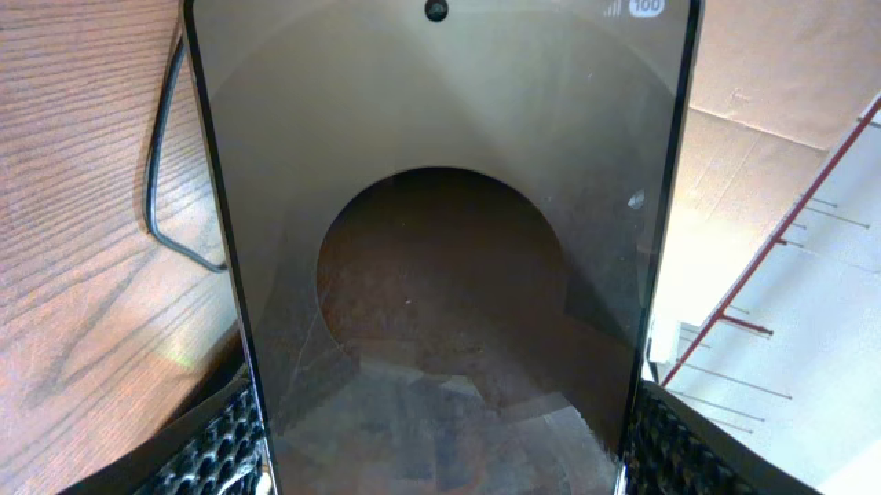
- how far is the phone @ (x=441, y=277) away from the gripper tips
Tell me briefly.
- The gap between the jaw tips and the phone @ (x=441, y=277) is about 3.3 cm.
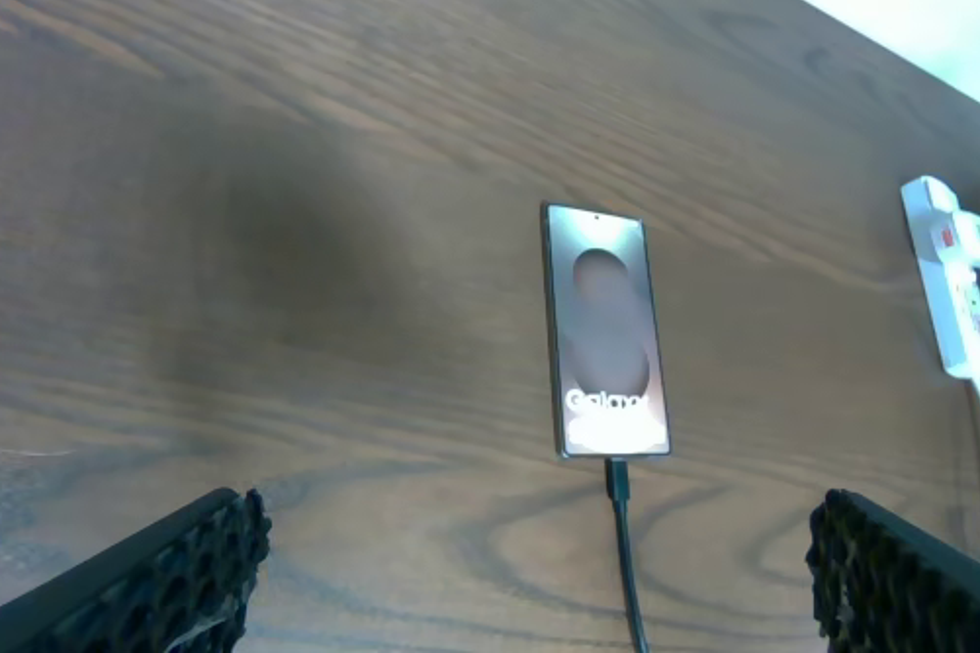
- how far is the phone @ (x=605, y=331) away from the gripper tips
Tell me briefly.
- The gap between the jaw tips and the phone @ (x=605, y=331) is about 30.8 cm.
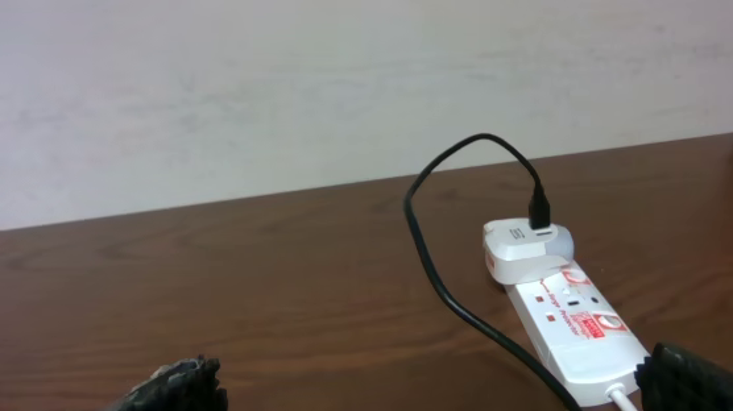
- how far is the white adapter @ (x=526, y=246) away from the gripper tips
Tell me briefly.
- The gap between the jaw tips and the white adapter @ (x=526, y=246) is about 26.0 cm.
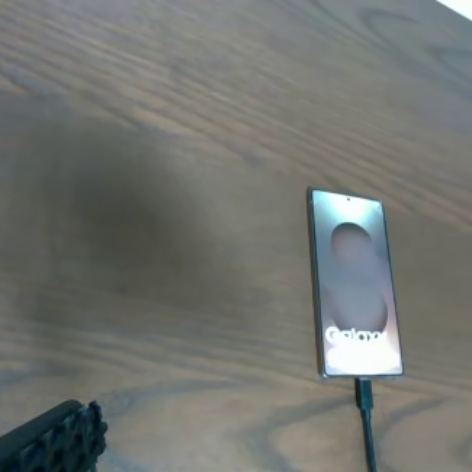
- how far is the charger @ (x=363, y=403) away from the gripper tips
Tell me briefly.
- The gap between the jaw tips and the charger @ (x=363, y=403) is about 28.7 cm.
